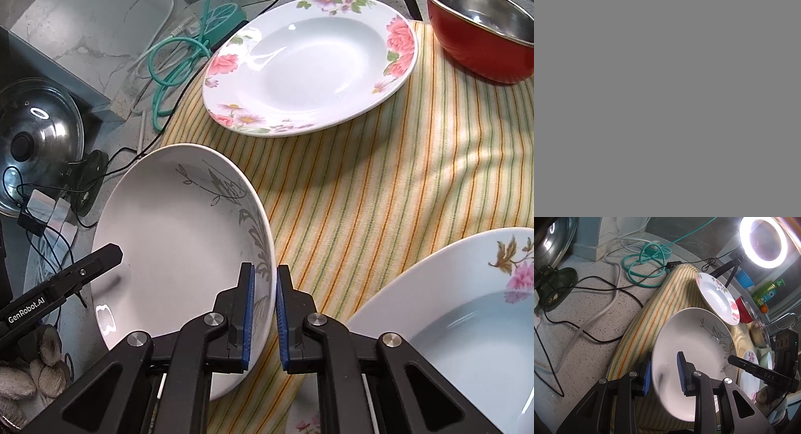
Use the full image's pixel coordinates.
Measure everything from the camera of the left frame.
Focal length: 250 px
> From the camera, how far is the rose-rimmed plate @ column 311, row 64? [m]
0.180 m
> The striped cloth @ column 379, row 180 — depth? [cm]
13.4 cm
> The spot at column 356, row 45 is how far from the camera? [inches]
6.3 in
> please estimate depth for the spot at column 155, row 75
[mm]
293 mm
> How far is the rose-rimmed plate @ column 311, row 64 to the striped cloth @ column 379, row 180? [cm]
12.1 cm
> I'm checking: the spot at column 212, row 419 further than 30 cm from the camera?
nope
